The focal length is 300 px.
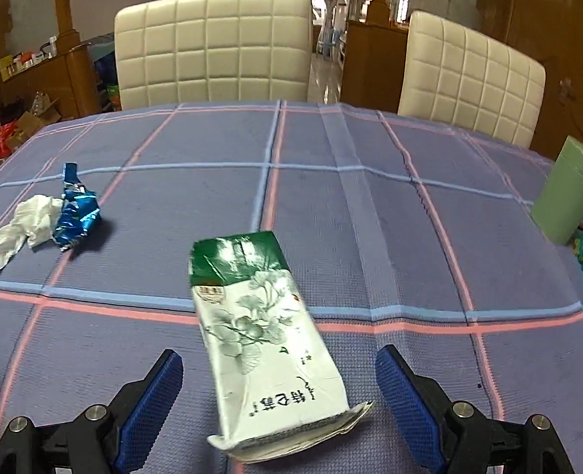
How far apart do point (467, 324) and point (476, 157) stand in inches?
11.44

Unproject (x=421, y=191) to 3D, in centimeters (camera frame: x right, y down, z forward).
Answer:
(12.7, -4.7, 27.5)

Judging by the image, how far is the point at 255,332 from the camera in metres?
0.120

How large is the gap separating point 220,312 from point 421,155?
1.016 feet

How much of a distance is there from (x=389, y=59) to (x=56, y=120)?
89.51 inches

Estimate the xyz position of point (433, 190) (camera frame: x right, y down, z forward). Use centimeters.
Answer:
(14.3, -5.0, 27.9)

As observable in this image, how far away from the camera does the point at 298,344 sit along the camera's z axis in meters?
0.118

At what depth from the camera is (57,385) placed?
11.9 cm

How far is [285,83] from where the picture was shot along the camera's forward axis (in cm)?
51.4

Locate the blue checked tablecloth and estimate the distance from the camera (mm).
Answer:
(377,242), 218 mm

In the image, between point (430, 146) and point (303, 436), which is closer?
point (303, 436)

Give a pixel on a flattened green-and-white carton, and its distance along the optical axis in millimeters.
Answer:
[267,340], 118 millimeters

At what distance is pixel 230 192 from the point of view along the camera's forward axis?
252mm

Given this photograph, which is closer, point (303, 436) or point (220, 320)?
point (303, 436)

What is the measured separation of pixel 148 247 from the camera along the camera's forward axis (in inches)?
7.92

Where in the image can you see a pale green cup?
(570, 191)

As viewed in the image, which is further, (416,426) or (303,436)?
(303,436)

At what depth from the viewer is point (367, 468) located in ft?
0.354

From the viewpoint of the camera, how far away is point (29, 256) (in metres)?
0.188

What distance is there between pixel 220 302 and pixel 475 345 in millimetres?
158
